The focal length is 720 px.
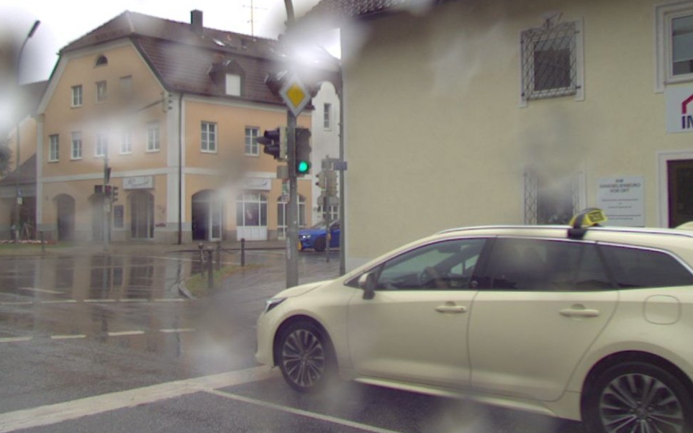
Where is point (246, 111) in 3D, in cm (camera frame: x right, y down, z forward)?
(-574, -589, 4063)

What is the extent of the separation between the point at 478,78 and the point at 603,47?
8.67ft

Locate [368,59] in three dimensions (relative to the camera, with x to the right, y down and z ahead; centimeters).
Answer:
(51, -374, 1754)

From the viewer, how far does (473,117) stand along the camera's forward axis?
1585cm

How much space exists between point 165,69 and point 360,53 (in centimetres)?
2347

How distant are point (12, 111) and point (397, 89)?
29.3 metres

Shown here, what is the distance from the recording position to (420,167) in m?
16.7

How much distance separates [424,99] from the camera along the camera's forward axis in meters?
16.6

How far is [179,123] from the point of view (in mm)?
37405

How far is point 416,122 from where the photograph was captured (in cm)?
1672

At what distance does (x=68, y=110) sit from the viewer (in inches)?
1665

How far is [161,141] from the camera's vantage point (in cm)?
3776

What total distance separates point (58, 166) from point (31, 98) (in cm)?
1228

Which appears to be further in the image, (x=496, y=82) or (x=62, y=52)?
(x=62, y=52)

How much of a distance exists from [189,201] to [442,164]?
78.6 ft

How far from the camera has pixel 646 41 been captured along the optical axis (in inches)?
539

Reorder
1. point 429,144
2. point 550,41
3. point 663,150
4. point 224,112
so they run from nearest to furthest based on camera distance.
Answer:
point 663,150, point 550,41, point 429,144, point 224,112

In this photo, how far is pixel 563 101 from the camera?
14.7 meters

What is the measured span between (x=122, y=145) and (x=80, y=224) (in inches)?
215

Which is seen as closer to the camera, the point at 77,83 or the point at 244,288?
the point at 244,288

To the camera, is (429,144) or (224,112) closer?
(429,144)

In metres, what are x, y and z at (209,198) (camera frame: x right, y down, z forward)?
(-9.14, -1.16, 47.09)

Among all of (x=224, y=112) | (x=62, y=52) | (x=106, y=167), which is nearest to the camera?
(x=106, y=167)
